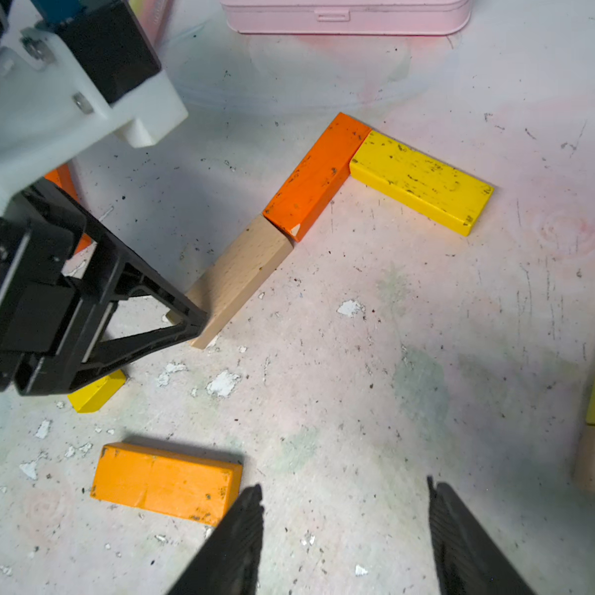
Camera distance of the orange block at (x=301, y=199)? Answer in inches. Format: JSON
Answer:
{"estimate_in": 8.9}
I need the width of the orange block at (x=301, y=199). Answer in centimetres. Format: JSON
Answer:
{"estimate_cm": 3.2}
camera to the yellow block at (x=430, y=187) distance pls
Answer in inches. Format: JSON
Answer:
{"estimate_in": 8.3}
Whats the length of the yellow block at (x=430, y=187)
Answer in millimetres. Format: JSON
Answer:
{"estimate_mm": 89}
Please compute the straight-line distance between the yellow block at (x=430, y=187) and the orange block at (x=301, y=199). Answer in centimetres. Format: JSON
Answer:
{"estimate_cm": 8.4}
